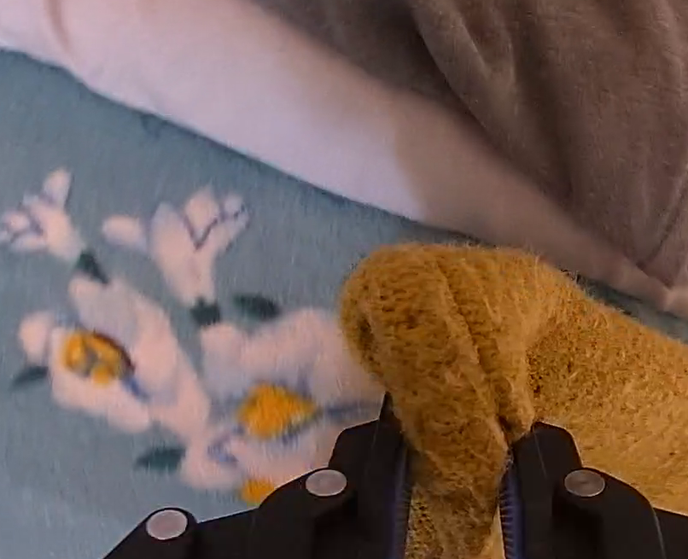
Now determine: pixel x=25, y=90 or pixel x=496, y=82, which is farther from the camera? Tell me briefly.
=> Pixel x=25, y=90 is further away.
Now determine: pixel x=545, y=212 or pixel x=509, y=404, which is farther from the camera? Tell me briefly.
=> Pixel x=545, y=212 is further away.
Now determine: pixel x=63, y=254 or pixel x=227, y=36, which is farther from the camera? Tell me briefly.
=> Pixel x=63, y=254 is further away.
Tell me how far into the scene pixel x=341, y=83 sits, measured from the camera. (Unit: cm) Tell me briefly.
=> It's roughly 14.5 centimeters from the lens.
